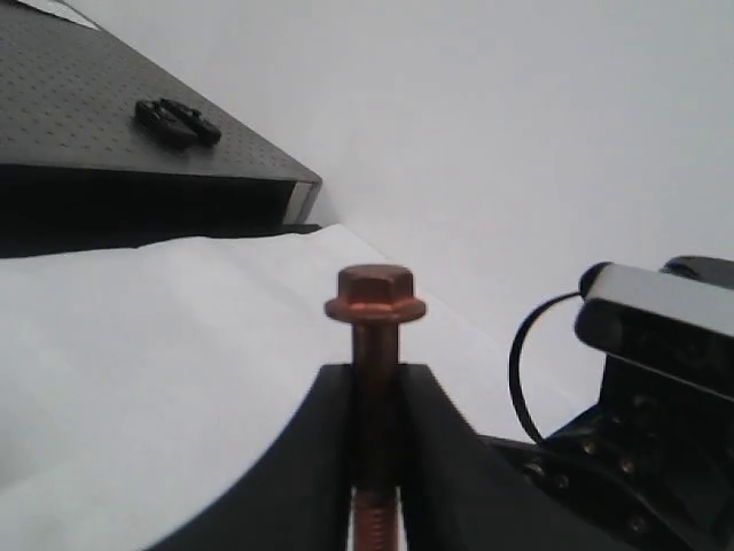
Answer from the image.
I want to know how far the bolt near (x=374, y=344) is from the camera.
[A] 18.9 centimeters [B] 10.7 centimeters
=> B
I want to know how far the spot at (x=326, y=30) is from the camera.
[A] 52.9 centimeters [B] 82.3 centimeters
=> B
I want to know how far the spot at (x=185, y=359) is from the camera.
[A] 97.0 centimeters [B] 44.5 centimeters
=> B
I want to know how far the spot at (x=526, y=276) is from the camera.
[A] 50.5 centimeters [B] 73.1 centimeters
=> B
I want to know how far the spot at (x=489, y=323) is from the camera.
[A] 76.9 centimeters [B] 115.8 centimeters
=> A
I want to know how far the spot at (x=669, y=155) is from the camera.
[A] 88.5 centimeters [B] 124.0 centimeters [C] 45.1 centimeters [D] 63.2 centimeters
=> D
